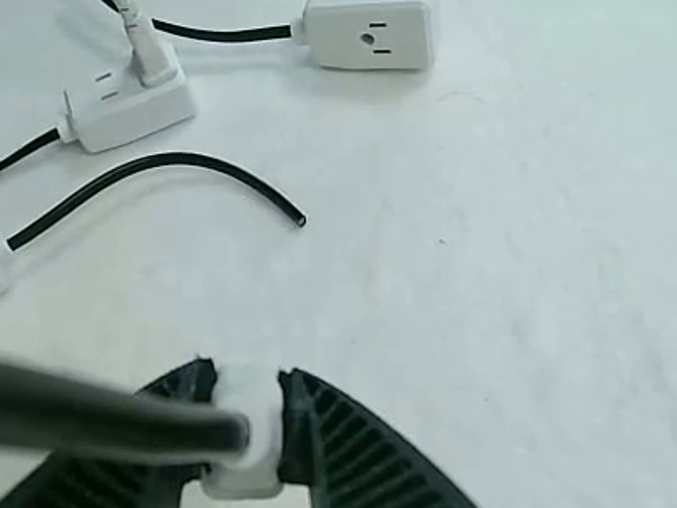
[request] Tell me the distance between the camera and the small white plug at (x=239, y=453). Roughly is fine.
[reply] ~0.11 m
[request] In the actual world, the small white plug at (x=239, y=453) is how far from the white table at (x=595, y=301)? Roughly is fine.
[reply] ~0.15 m
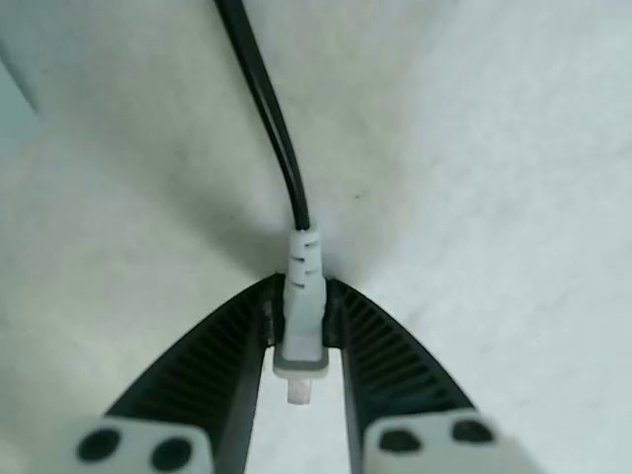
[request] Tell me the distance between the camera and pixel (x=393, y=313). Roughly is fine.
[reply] ~0.12 m
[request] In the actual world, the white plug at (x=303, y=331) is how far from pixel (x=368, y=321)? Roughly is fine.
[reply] ~0.02 m
